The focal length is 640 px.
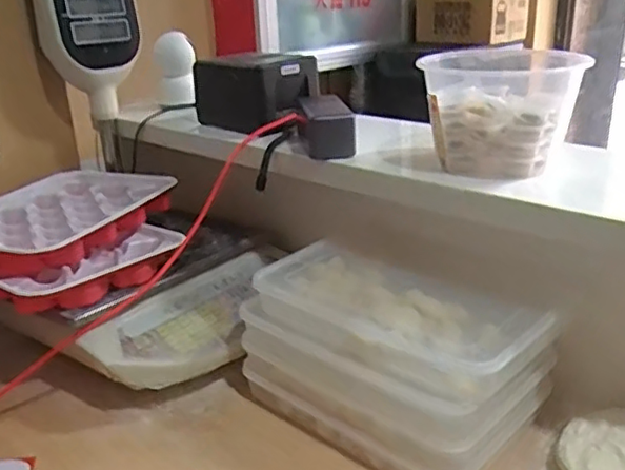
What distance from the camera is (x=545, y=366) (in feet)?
2.15

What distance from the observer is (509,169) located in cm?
64.3

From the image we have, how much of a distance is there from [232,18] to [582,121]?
54.19 inches

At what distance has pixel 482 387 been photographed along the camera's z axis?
1.806 feet

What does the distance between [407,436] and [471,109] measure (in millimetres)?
317

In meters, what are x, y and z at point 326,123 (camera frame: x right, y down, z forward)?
(0.016, -0.124, 0.716)

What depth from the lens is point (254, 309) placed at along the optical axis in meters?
0.71

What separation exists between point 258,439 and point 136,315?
0.661 feet

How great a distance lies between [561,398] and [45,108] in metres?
0.85

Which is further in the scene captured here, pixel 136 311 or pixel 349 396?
pixel 136 311

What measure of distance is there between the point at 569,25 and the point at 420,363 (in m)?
1.99

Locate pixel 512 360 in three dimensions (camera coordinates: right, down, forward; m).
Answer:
(0.172, 0.108, 0.552)

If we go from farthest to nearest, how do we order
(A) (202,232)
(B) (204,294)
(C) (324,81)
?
(C) (324,81), (A) (202,232), (B) (204,294)

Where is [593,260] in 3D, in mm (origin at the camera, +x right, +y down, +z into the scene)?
(283, 26, 645)

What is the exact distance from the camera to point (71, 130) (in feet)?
3.45

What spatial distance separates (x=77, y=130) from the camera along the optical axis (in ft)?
3.45

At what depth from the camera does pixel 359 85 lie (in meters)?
2.07

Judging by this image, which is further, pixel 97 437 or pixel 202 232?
pixel 202 232

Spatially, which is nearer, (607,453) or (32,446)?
(607,453)

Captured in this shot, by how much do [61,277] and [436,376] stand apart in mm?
444

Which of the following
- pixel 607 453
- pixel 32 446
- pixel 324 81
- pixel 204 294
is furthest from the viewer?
pixel 324 81

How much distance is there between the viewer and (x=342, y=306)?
0.69m

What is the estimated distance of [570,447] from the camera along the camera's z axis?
60.5cm
